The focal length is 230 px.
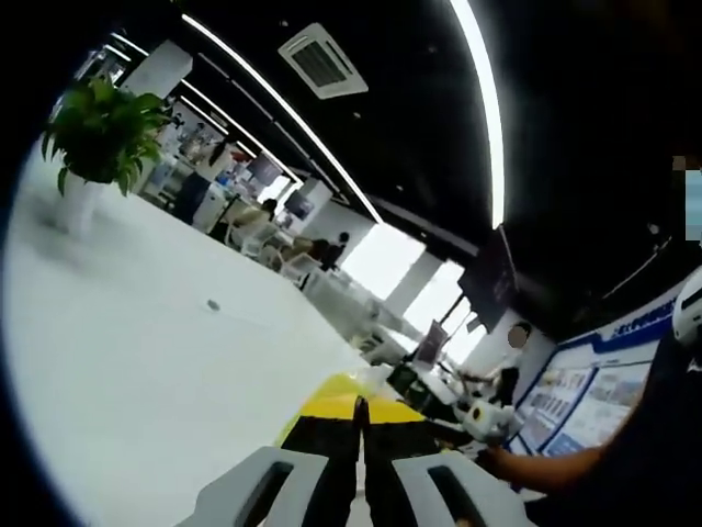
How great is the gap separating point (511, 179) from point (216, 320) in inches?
108.56

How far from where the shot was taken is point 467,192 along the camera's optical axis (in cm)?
282.4

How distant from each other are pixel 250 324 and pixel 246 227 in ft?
7.672

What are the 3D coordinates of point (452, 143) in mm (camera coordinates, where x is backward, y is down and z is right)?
(-2206, -1636, 1045)

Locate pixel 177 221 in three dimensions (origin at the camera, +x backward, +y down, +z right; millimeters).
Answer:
(-679, -248, -737)

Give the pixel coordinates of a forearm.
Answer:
(548,467)

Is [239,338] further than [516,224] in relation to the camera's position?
No

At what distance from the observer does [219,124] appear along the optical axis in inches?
154.82

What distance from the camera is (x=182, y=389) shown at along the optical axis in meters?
0.236

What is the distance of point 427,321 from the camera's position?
4.427 meters

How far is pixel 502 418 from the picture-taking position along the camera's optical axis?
0.305 metres

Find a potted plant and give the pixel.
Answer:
(97, 134)

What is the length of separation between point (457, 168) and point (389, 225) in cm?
291.0

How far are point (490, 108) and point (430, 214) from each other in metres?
2.968

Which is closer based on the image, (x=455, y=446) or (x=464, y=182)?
(x=455, y=446)

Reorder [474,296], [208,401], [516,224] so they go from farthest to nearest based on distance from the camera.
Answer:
[516,224], [474,296], [208,401]

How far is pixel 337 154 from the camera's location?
4.019 metres

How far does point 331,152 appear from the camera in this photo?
376.6 cm

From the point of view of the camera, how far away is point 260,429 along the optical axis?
0.290m
